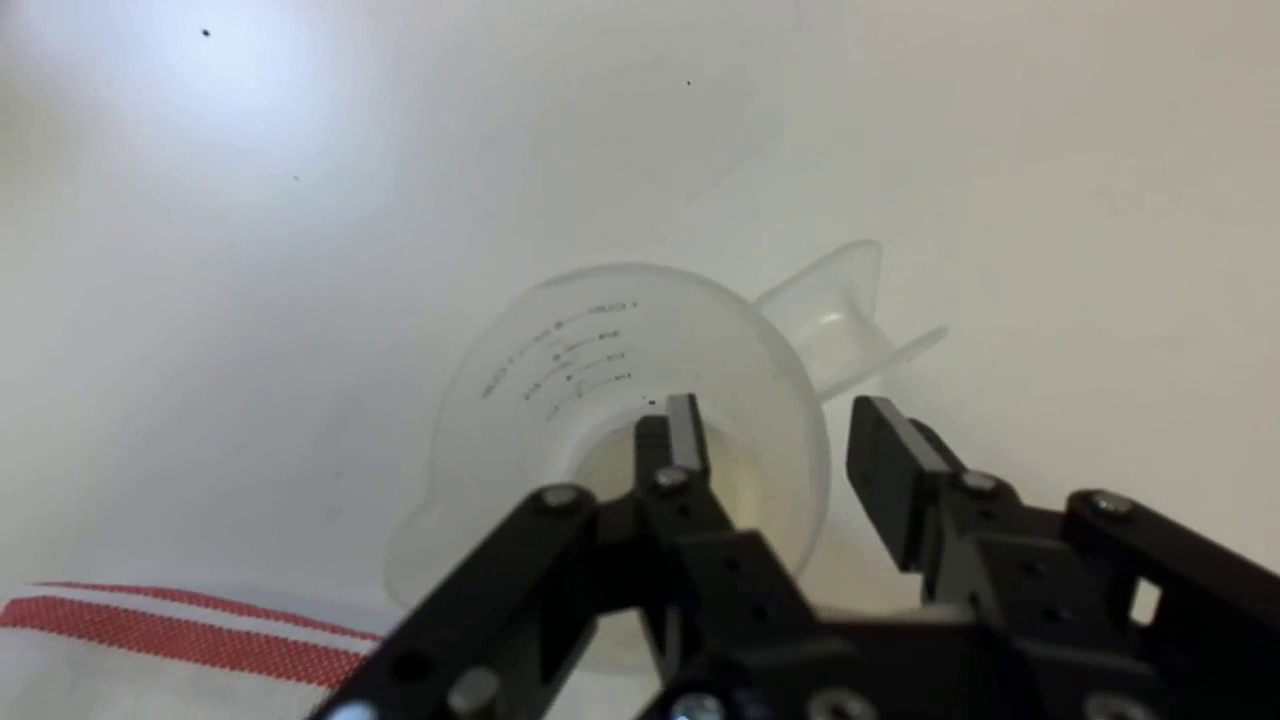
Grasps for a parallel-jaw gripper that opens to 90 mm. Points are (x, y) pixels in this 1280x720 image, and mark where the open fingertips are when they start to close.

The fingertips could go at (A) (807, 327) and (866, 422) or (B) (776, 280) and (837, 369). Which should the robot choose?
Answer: A

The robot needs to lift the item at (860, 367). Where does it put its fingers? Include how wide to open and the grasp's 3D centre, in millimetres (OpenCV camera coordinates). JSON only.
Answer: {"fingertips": [[808, 317], [867, 434]], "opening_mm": 41, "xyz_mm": [62, 4, 230]}

